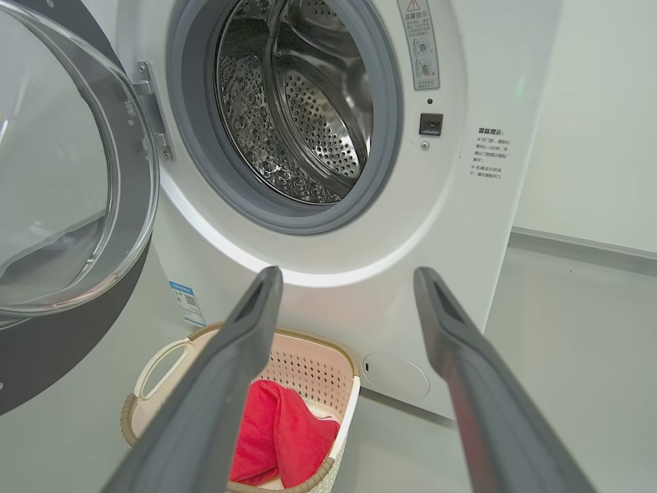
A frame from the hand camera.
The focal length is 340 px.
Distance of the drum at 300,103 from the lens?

roughly 802 millimeters

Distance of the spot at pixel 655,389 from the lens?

roughly 558 millimeters

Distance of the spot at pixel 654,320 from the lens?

roughly 709 millimeters

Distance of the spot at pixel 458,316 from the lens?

roughly 93 millimeters

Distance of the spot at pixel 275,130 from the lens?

roughly 812 millimeters

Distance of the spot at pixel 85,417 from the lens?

roughly 560 millimeters

